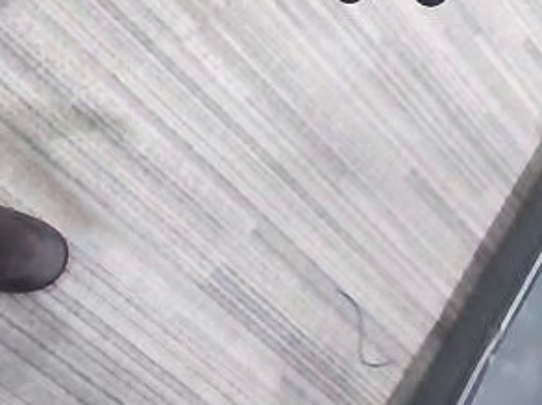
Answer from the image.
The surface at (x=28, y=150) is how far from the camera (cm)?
56.3

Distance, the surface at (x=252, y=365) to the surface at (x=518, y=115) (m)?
0.462

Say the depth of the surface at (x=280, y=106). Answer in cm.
62.8

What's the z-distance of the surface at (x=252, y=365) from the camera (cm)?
61.3

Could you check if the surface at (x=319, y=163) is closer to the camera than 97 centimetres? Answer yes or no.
yes

